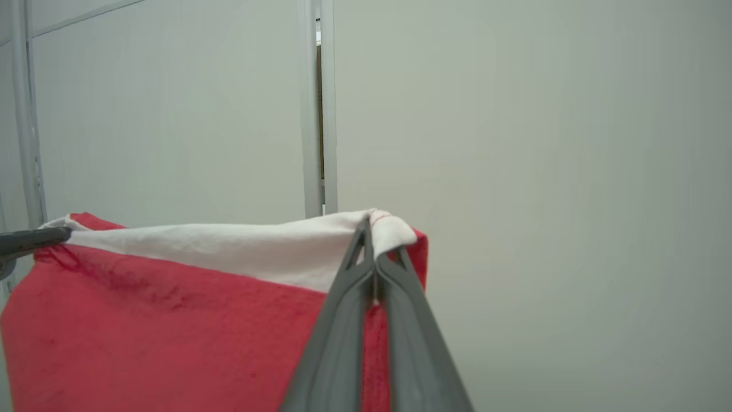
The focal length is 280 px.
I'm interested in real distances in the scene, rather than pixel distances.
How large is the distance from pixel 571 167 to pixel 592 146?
53 mm

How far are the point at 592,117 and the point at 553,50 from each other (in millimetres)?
143

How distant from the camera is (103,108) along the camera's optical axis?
79.8 centimetres

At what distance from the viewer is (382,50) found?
58.9 centimetres

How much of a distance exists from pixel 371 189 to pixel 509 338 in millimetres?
417

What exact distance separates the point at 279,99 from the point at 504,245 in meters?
0.586

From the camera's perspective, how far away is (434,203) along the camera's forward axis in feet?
1.915

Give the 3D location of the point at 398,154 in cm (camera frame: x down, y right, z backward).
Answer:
(-10.6, 6.8, -59.7)

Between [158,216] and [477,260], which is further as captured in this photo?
[158,216]

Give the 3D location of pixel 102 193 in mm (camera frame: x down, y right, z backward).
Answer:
(-35, -800, -826)

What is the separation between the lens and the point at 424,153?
1.915ft

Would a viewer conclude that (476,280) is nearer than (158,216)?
Yes

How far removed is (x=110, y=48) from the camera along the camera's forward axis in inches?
30.45

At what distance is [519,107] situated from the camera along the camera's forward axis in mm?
536

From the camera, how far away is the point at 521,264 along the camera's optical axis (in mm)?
552

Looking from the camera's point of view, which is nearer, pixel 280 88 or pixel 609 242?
pixel 609 242

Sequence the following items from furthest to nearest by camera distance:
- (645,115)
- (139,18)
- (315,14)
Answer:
(139,18)
(315,14)
(645,115)

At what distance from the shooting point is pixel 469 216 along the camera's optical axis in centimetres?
56.9

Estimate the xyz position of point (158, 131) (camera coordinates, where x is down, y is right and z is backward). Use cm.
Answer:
(-19.9, -56.7, -75.4)

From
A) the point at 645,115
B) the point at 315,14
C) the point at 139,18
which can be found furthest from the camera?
the point at 139,18

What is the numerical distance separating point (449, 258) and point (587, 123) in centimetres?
35.8

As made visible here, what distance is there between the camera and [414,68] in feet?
1.892

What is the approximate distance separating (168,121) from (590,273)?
3.411ft
